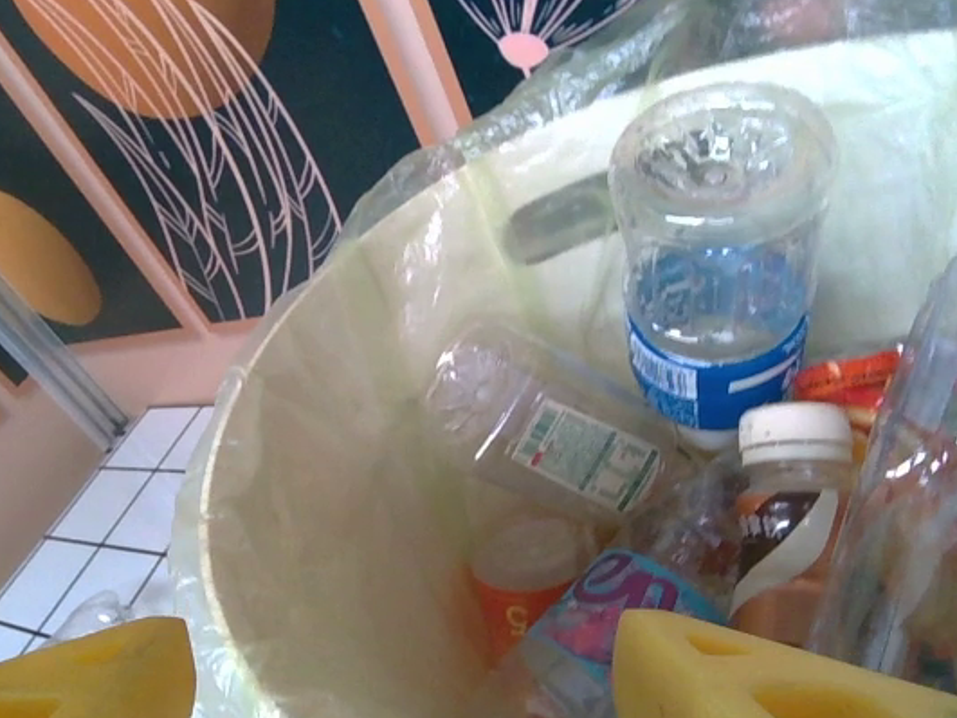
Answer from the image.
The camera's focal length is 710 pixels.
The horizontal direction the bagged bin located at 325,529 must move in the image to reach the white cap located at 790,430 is right.
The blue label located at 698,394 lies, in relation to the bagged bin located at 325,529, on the right side of it in the image.
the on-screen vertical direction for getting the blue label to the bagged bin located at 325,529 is down
